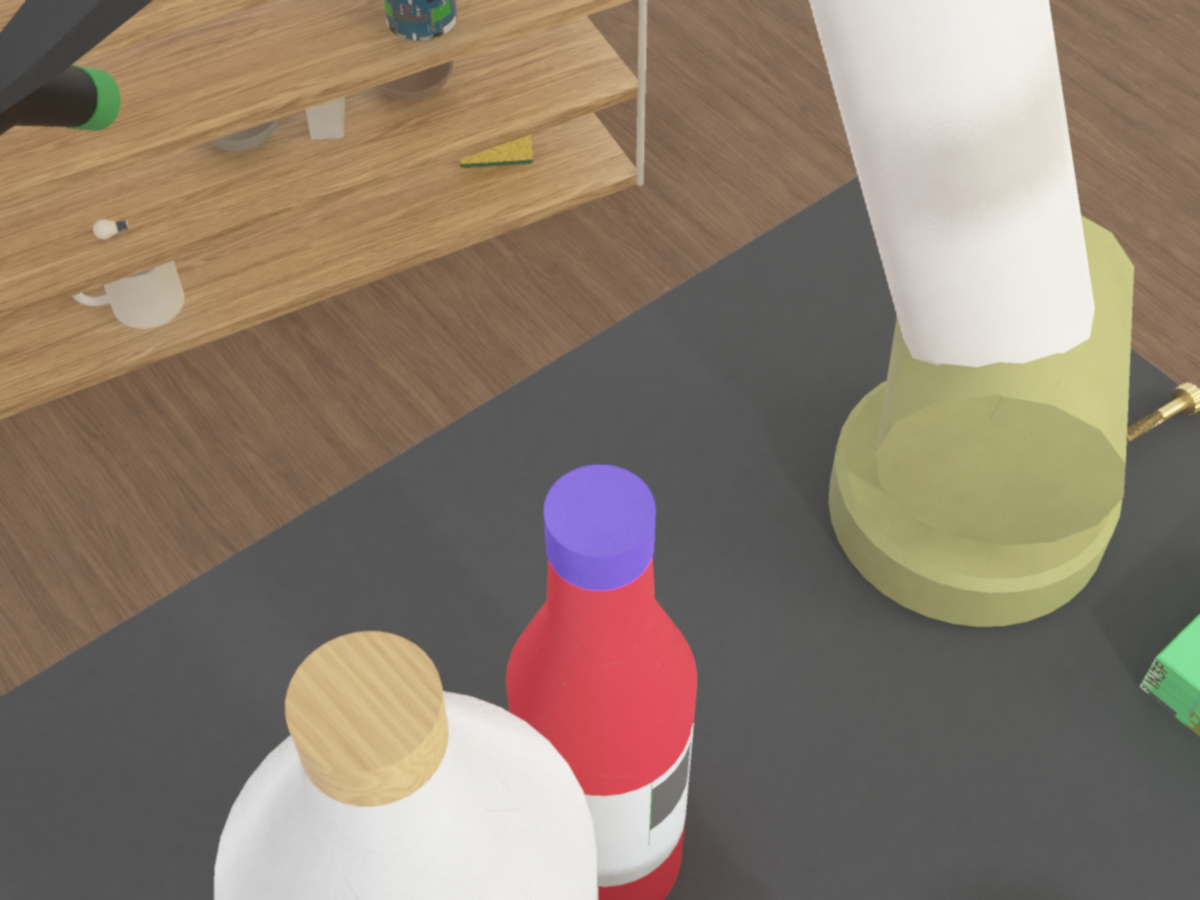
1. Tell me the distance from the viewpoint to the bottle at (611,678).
Approx. 46.7 centimeters.
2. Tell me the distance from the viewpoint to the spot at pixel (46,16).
Approx. 59.3 centimeters.
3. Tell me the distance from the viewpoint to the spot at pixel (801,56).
Approx. 206.7 centimeters.
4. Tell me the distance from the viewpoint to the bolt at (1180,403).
Approx. 73.0 centimeters.
